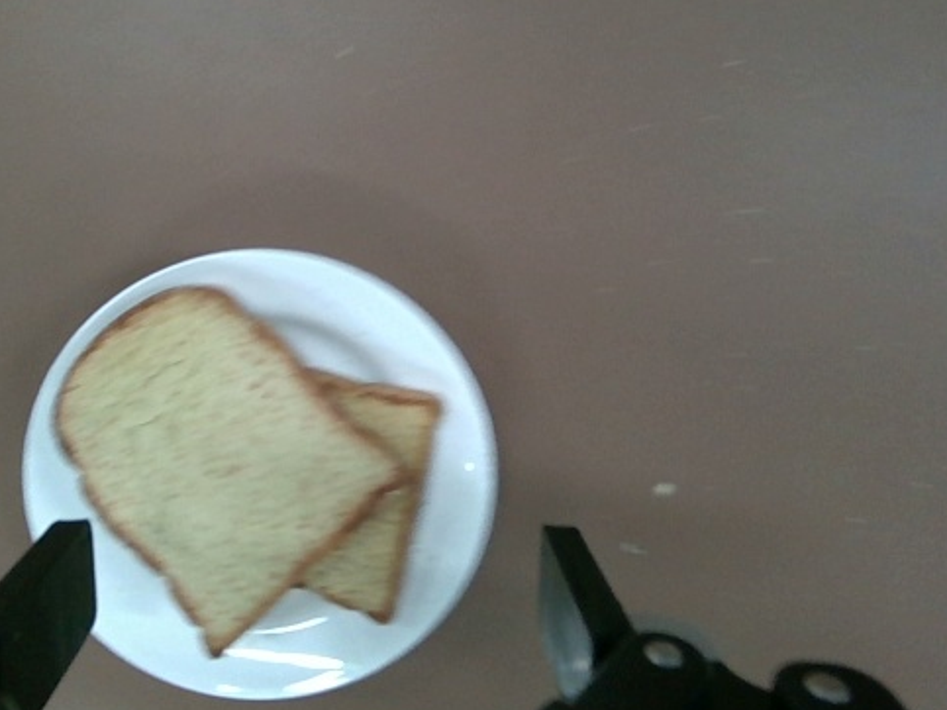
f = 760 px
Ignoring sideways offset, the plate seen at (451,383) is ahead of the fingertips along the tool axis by 20.4 centimeters.
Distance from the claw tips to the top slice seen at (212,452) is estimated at 18.8 centimeters.
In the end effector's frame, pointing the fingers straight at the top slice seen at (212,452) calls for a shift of 6.0 centimeters left and 4.3 centimeters down.
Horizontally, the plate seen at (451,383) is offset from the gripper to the right.
